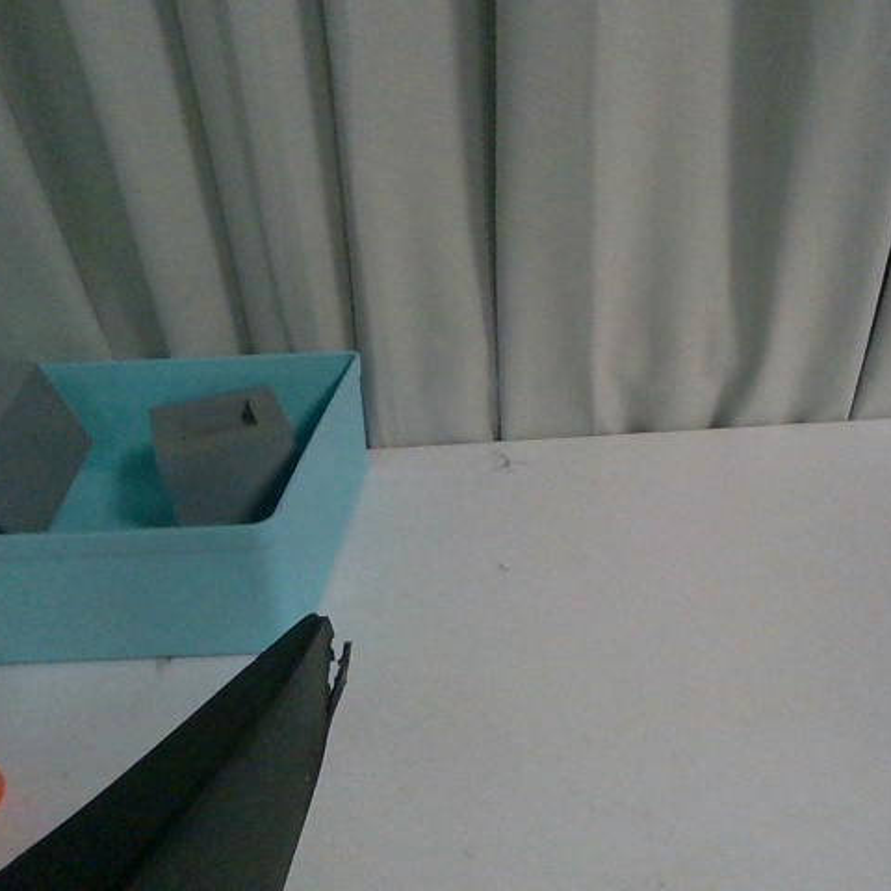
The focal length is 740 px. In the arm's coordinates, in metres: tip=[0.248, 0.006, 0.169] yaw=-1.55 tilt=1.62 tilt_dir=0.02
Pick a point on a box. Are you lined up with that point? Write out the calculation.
Box: pixel (136, 578)
Where the gripper would land, going straight down: below the picture
Gap right in the picture ≈ -0.242 m
Gap up in the picture ≈ 0.251 m
Picture right, in the arm's axes = (cos(yaw), sin(yaw)) = (cos(-1.55), sin(-1.55)) = (0.021, -1.000)
Picture up, in the arm's axes = (-sin(yaw), cos(yaw)) = (1.000, 0.021)
Move = gap right * picture right + gap up * picture up = -0.242 * (0.021, -1.000) + 0.251 * (1.000, 0.021) = (0.246, 0.247) m
Target = tip + move = (0.248, 0.006) + (0.246, 0.247) = (0.494, 0.253) m
Distance to move = sqrt(0.246^2 + 0.247^2) = 0.349 m
Lined up (within 0.02 m)? 0.349 >= 0.02, so no
